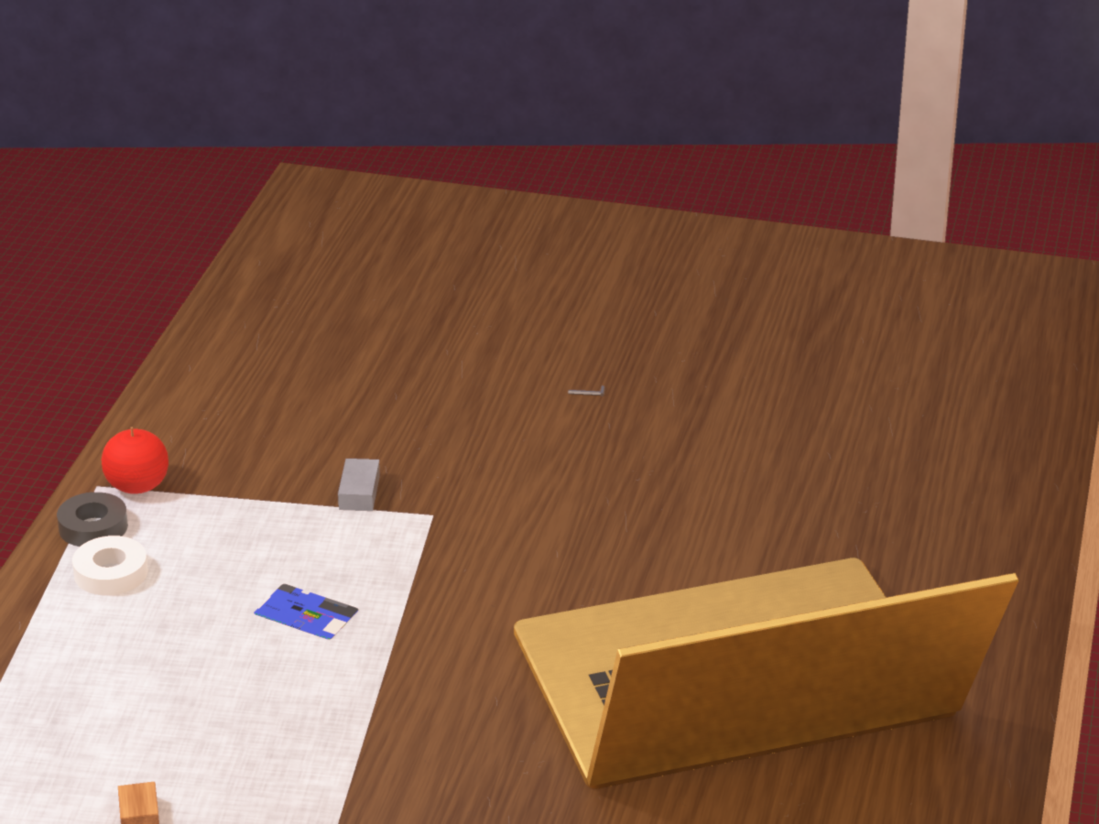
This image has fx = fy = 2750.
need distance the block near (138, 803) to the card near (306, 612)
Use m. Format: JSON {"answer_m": 0.3}
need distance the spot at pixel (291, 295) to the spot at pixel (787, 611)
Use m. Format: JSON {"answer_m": 0.8}
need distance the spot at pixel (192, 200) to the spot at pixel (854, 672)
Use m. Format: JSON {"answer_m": 2.7}
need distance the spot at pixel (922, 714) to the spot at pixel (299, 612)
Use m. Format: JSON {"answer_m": 0.6}
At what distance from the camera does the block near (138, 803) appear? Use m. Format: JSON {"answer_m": 2.4}
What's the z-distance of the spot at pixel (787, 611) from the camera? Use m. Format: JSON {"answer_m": 2.6}
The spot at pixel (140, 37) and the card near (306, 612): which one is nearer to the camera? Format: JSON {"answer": "card near (306, 612)"}
